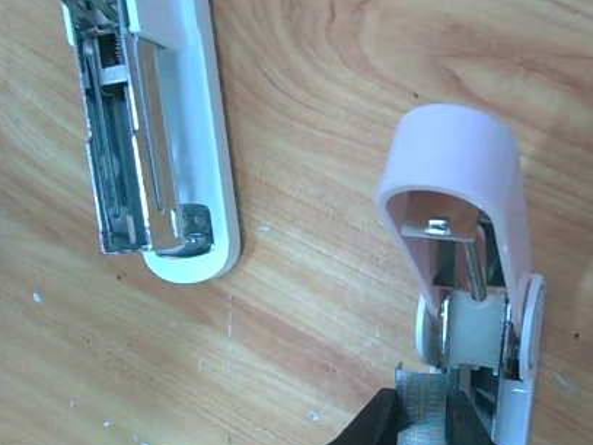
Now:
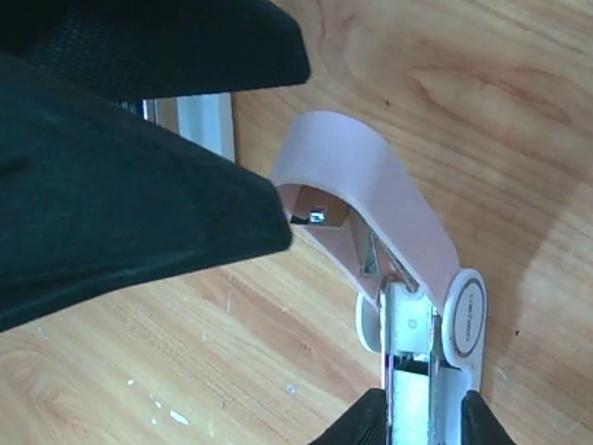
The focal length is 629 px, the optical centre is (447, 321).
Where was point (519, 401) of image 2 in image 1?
[581, 407]
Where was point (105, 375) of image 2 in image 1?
[72, 419]
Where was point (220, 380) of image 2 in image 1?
[224, 412]
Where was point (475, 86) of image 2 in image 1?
[518, 75]
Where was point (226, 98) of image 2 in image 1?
[216, 93]
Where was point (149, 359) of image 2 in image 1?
[129, 396]
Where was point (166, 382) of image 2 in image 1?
[154, 421]
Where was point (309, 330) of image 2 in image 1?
[332, 349]
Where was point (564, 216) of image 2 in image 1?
out of view
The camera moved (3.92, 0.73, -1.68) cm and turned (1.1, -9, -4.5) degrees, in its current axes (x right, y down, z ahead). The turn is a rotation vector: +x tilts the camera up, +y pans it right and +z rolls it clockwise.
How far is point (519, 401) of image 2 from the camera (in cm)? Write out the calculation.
Same point in image 1: (581, 407)
Lens distortion: small
With the camera's turn undone = (581, 407) rotated by (-1.1, 9, 4.5) degrees = (681, 438)
Disparity in x = 681 - 519 = 162 px
Pixels from centre = 681 - 447 = 234 px
Depth = (focal length * move right - pixels from centre * move ahead) / disparity = (629 * 3.92 - 234 * (-1.68)) / 162 = (2465.68 - (-393.12)) / 162 = 2858.8 / 162 = 17.6 cm
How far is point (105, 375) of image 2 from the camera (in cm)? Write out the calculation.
Same point in image 1: (72, 419)
Lens distortion: small
With the camera's turn undone = (72, 419) rotated by (-1.1, 9, 4.5) degrees = (188, 400)
Disparity in x = 188 - 105 = 83 px
Pixels from centre = 188 - 447 = -259 px
Depth = (focal length * move right - pixels from centre * move ahead) / disparity = (629 * 3.92 - (-259) * (-1.68)) / 83 = (2465.68 - 435.12) / 83 = 2030.56 / 83 = 24.5 cm
